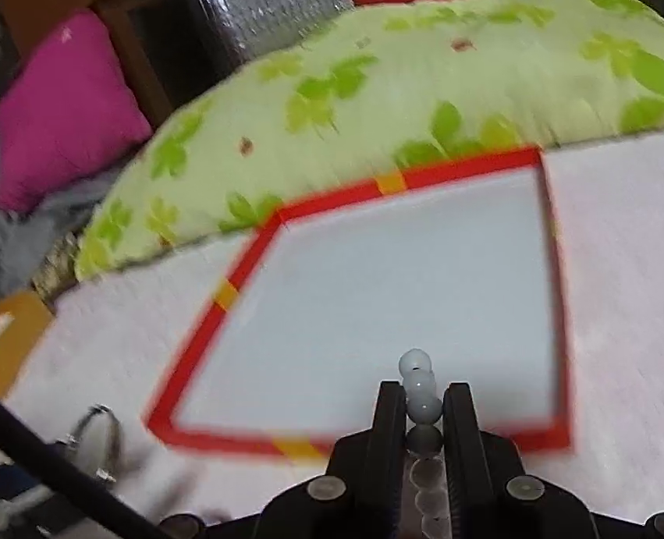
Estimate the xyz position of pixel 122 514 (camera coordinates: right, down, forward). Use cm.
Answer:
(-2.9, 3.2, 5.3)

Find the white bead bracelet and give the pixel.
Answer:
(422, 400)

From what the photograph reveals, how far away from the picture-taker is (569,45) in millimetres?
373

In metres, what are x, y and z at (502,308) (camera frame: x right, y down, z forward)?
(0.103, 0.024, 0.277)

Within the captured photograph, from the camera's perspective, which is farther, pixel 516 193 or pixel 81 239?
pixel 81 239

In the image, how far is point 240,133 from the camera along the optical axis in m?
0.53

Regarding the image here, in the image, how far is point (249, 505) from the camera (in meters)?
0.25

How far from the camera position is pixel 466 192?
0.40m

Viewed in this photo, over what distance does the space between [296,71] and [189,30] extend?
2.290ft

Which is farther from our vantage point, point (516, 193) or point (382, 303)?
point (516, 193)

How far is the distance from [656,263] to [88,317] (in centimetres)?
62.4

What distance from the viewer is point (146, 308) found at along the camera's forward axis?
0.51m

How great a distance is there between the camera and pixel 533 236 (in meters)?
0.32

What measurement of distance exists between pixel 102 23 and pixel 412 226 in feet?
2.97

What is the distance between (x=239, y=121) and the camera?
543 mm

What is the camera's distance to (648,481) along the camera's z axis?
0.528ft

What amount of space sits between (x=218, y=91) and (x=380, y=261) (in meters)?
0.40

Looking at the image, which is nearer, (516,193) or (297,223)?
(516,193)
